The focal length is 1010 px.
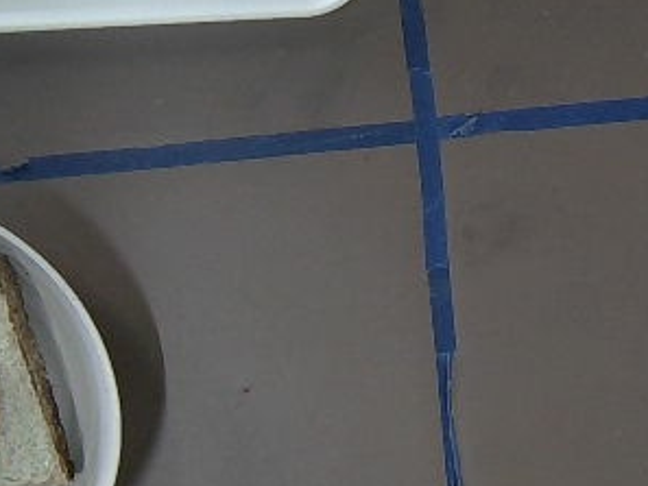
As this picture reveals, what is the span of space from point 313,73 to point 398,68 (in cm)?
3.7

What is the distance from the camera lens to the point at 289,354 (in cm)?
46.6

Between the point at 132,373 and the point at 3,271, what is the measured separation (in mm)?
70

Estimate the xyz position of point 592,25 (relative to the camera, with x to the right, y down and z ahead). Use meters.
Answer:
(0.117, -0.096, 0.440)

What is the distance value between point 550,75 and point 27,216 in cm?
23.9

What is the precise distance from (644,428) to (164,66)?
0.887ft

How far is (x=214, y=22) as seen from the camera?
17.89 inches

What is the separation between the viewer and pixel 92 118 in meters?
0.464

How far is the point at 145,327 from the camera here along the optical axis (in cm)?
47.1

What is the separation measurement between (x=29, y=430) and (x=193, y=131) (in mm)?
148

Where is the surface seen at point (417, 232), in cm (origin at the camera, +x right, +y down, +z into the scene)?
(4.2, -0.5, 45.6)

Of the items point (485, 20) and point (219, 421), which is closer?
point (485, 20)

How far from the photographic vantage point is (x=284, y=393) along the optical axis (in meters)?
0.469

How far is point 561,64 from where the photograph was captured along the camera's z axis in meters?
0.442

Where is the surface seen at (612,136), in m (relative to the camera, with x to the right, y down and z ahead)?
(0.128, -0.048, 0.443)

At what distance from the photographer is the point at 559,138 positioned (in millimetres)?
446

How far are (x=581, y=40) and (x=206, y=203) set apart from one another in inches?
7.10

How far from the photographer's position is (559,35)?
0.441 meters

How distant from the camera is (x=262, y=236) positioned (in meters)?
0.462
